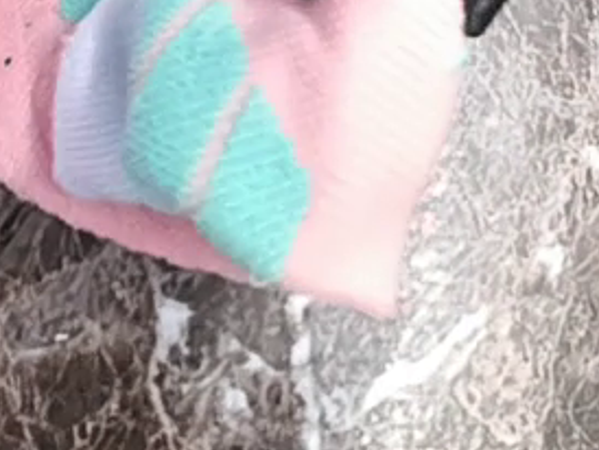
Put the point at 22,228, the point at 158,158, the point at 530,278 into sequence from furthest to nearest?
1. the point at 530,278
2. the point at 22,228
3. the point at 158,158

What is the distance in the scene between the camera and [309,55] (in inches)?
3.94

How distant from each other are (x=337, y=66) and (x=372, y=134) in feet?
0.034

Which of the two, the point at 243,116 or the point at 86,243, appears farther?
the point at 86,243

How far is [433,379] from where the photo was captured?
0.496 ft

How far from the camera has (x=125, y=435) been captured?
13.4 cm

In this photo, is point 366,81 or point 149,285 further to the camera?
point 149,285

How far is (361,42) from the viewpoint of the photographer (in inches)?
3.92

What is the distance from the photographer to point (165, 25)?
0.102 m

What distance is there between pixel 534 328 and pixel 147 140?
0.099 metres

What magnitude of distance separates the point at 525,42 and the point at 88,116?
0.321ft

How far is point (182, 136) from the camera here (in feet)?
0.320

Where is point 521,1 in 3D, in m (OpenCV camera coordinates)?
(0.050, -0.049, 0.157)

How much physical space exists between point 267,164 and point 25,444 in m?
0.074

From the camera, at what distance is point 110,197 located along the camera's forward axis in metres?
0.110

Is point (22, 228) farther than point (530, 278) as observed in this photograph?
No

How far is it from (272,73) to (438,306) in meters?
0.071

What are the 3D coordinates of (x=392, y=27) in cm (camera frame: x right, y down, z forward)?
(1.3, -2.7, 10.0)

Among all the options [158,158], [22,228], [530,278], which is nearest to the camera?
[158,158]

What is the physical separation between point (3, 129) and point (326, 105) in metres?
0.055

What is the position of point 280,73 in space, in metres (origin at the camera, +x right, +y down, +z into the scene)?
(-0.002, -0.020, 0.100)

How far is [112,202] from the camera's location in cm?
11.1

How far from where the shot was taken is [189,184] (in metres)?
0.097
